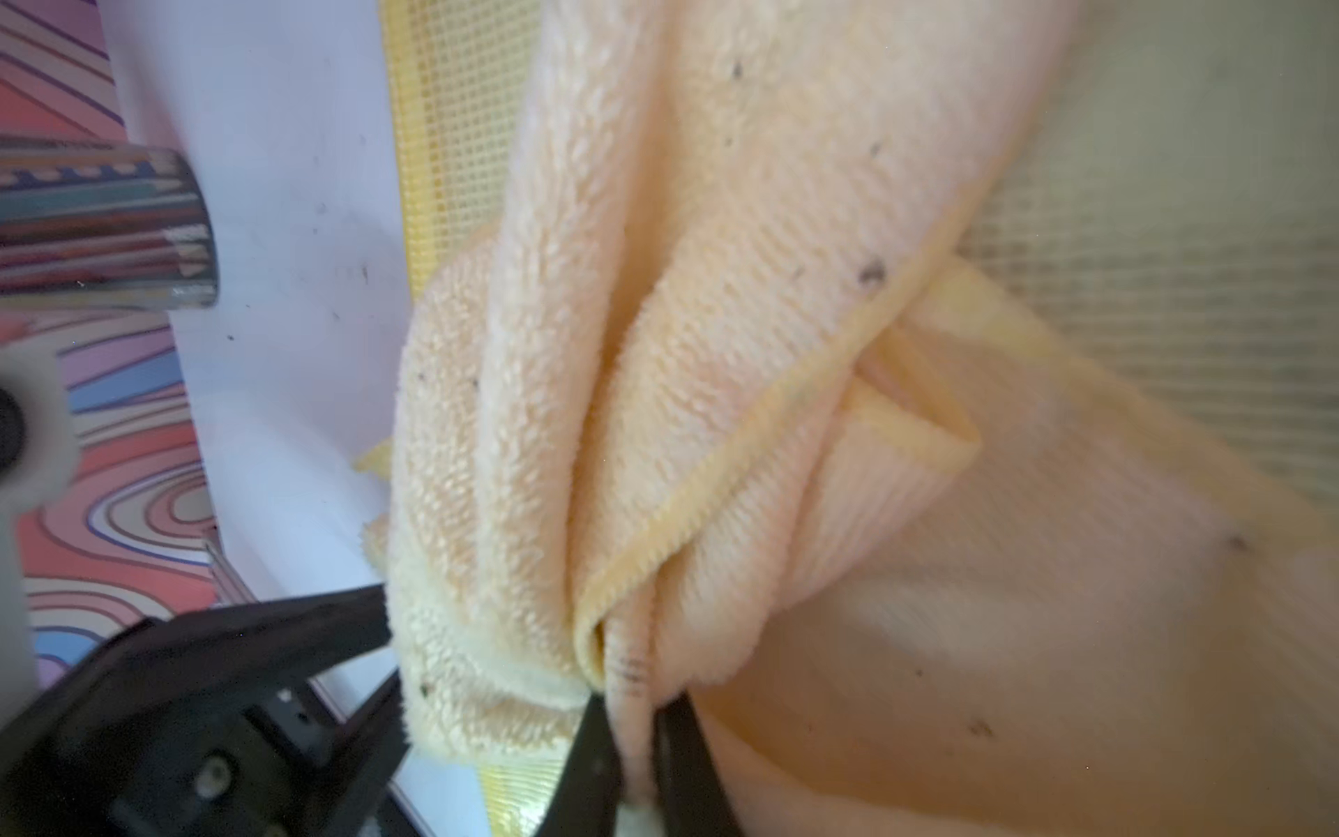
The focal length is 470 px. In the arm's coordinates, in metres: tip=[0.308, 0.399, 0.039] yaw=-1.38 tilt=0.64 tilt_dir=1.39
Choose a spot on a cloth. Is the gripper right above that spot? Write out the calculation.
Cloth: at (724, 290)
Going straight down, the gripper lands at: (719, 633)
Error right in the image ≈ 0.015 m
Error up in the image ≈ 0.072 m
Image right, in the arm's axes = (cos(yaw), sin(yaw)) = (cos(-1.38), sin(-1.38)) = (0.190, -0.982)
Image up, in the arm's axes = (-sin(yaw), cos(yaw)) = (0.982, 0.190)
Move = error right × image right + error up × image up = 0.015 × (0.190, -0.982) + 0.072 × (0.982, 0.190) = (0.074, -0.001) m
Target = tip + move = (0.308, 0.399) + (0.074, -0.001) = (0.382, 0.398) m
Distance to move = √(0.074² + (-0.001)²) = 0.074 m
Lined up (within 0.02 m)? 0.074 ≥ 0.02, so no
